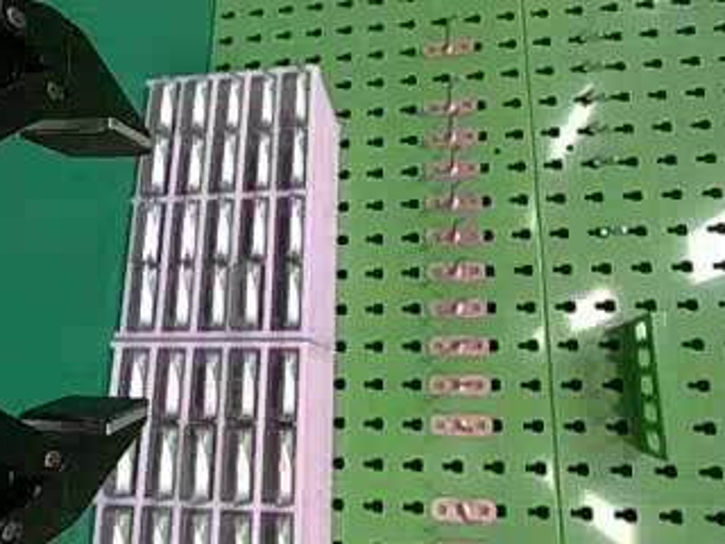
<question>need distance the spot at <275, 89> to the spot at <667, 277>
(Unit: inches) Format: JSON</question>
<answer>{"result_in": 21.4}</answer>
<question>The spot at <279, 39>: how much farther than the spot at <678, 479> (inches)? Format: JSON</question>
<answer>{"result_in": 9.1}</answer>
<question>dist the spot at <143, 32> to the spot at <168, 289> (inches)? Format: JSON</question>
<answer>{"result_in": 13.1}</answer>
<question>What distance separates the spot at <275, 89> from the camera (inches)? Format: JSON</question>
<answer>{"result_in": 23.1}</answer>
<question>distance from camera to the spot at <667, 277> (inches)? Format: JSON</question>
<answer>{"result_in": 24.4}</answer>
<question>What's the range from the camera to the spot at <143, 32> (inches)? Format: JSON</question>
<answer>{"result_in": 24.2}</answer>
